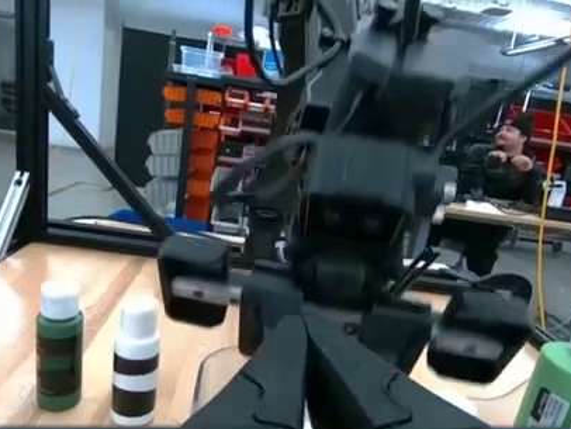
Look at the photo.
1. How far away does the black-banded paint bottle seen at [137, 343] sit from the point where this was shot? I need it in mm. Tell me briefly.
The black-banded paint bottle seen at [137, 343] sits about 322 millimetres away.
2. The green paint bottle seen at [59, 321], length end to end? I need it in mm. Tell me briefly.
Looks like 101 millimetres.
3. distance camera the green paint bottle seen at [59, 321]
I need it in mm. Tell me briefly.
I'd say 333 millimetres.
